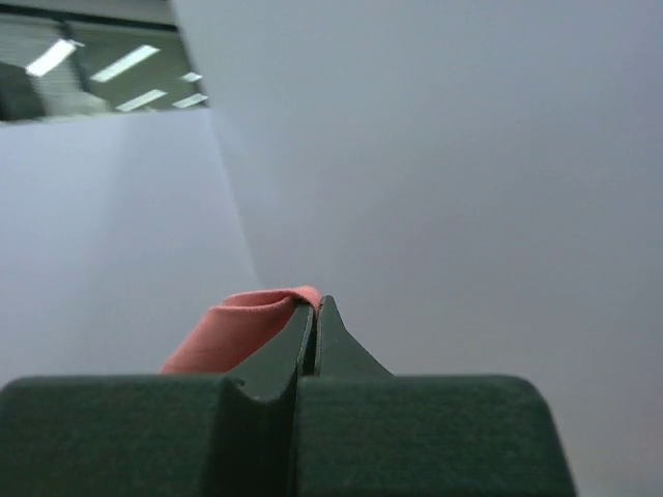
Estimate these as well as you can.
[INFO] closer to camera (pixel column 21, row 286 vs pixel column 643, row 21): pixel column 643, row 21
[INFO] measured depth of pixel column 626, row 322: 25.4 inches
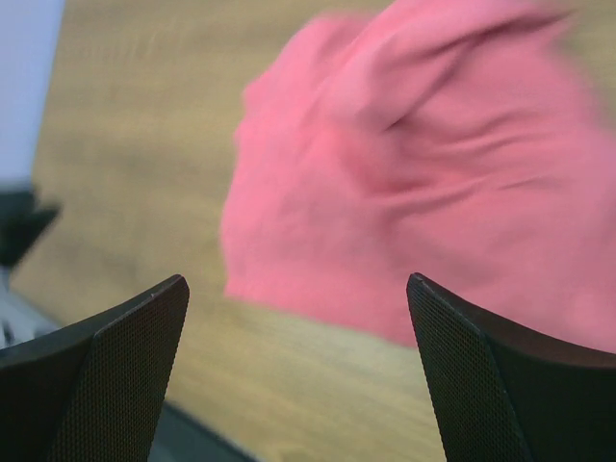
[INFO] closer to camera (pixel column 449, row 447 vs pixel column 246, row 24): pixel column 449, row 447
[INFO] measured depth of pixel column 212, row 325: 14.9 inches
